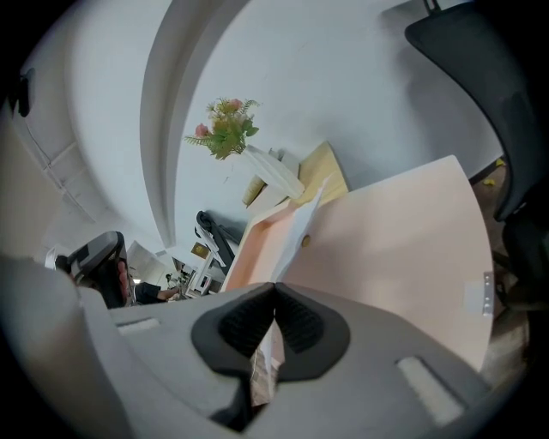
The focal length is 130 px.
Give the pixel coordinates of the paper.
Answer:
[268,365]

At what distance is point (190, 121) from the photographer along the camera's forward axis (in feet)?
1.63

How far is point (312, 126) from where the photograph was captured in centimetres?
44.9

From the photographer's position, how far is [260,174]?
1.202 feet

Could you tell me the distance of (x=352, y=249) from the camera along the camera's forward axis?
0.18m

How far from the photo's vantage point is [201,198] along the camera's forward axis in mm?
943

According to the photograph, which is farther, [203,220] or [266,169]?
[203,220]

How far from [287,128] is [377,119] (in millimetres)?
366

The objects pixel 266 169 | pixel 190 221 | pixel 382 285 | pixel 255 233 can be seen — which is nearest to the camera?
pixel 382 285

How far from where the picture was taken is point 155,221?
1.17 m

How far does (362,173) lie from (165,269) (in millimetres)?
6601

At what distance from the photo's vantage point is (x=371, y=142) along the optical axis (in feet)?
1.39

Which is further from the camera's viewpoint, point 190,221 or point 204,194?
point 190,221

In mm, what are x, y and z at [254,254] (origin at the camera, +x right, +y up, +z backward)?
(-69, -117, -421)

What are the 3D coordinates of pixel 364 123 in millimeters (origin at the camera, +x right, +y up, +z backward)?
(353, 379, -378)

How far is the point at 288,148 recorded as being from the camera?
0.54 m

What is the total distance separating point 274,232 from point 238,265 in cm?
15.5

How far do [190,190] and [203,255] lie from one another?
3.588ft
